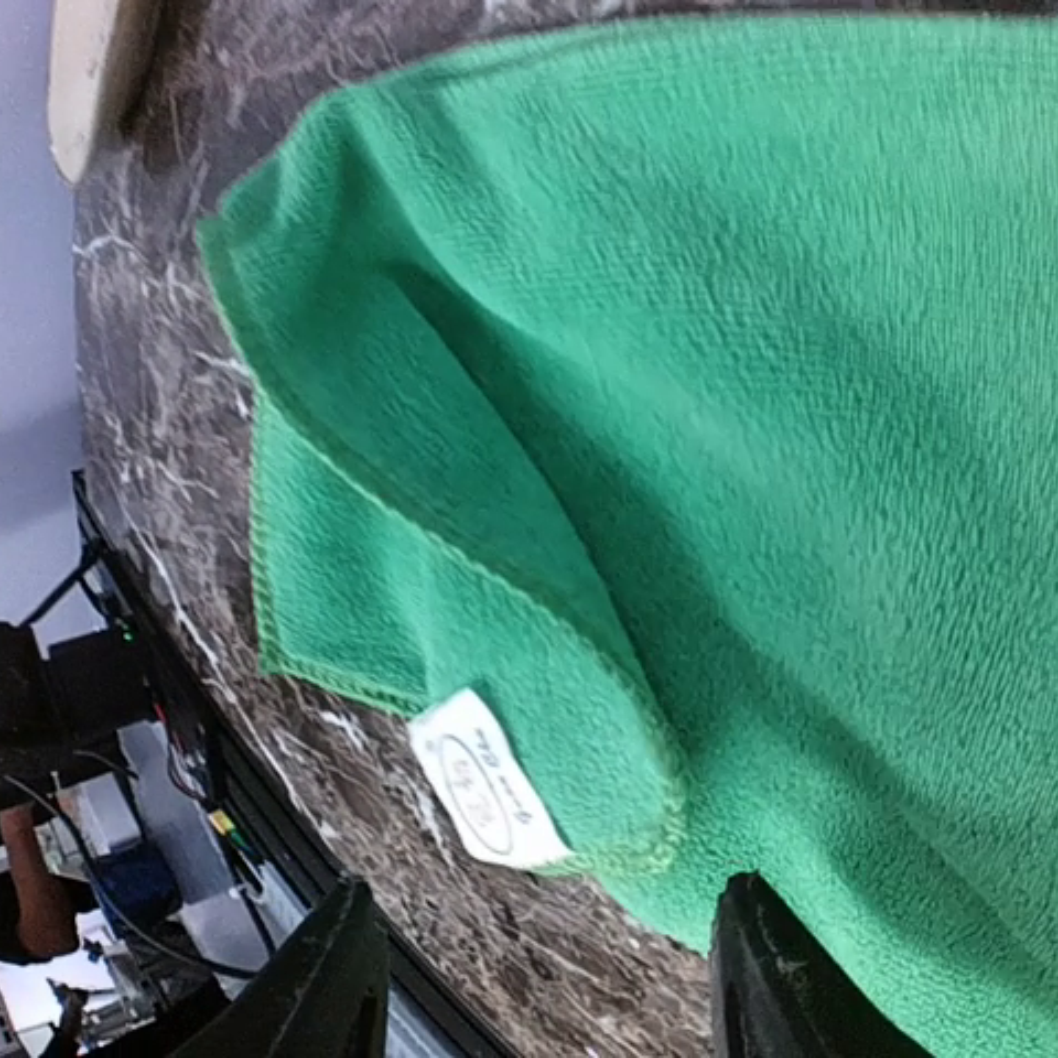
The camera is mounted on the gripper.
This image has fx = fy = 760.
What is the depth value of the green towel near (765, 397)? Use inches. ~3.5 in
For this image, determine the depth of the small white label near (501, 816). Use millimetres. ~129 mm
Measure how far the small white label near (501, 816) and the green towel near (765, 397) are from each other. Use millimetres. ~86 mm
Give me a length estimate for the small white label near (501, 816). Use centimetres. ~3.4 cm
